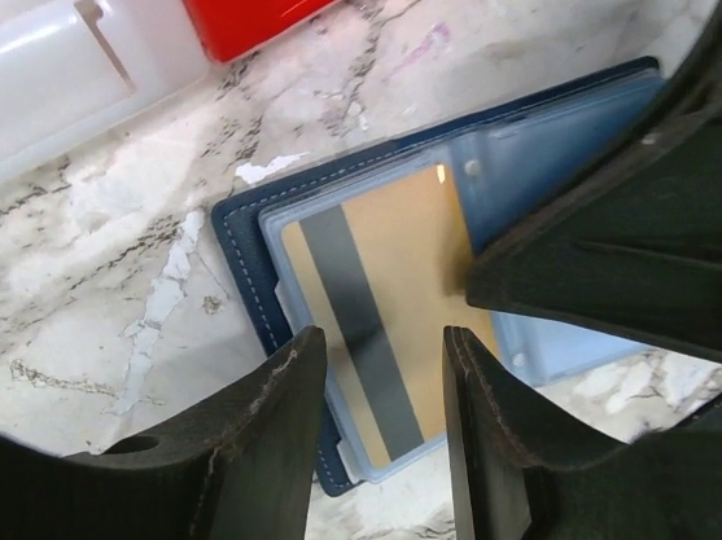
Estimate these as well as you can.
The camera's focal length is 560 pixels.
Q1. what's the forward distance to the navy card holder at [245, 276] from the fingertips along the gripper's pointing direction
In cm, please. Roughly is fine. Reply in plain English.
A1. Around 2 centimetres to go.

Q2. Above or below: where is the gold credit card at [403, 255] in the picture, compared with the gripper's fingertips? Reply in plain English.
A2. The gold credit card at [403, 255] appears above the gripper's fingertips in the picture.

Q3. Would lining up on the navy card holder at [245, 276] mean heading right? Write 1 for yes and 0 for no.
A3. 0

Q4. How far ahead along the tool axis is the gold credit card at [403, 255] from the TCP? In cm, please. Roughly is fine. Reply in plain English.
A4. 3 centimetres in the pointing direction.

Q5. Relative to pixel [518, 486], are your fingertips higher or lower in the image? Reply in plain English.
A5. The fingertips are higher in the image.

